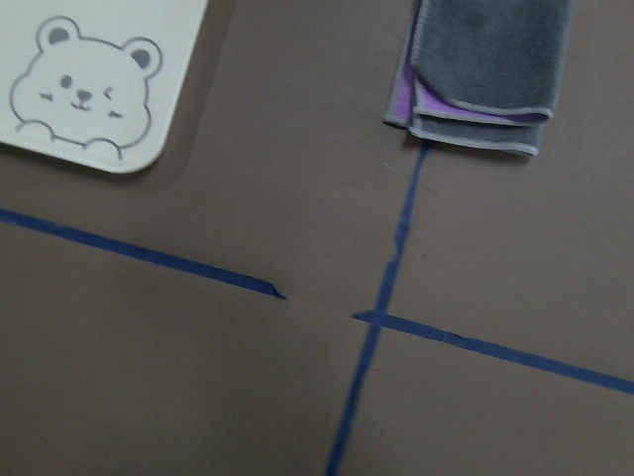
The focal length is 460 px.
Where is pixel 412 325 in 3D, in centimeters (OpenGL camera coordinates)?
(7.3, -6.9, -35.4)

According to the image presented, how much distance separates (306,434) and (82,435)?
6.76 inches

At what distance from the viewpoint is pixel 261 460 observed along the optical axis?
35.0cm

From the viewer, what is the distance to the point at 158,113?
35.9 centimetres

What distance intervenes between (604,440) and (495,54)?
1.011 feet

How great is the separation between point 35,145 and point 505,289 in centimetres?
38.2

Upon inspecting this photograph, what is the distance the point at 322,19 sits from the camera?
0.36 m

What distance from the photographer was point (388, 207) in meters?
0.36

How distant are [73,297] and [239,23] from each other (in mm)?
251

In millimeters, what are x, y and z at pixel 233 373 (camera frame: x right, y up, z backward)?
(-65, -105, -352)

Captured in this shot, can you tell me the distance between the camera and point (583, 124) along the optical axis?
36.0cm

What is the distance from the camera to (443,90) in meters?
0.35

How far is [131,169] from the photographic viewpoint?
351 millimetres

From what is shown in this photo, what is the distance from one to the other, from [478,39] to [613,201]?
6.50 inches

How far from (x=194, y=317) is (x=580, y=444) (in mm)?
312

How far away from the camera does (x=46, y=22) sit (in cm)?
36.2

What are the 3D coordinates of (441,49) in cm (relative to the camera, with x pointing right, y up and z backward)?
(9.4, 14.3, -35.1)

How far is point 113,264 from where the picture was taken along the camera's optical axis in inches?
14.00
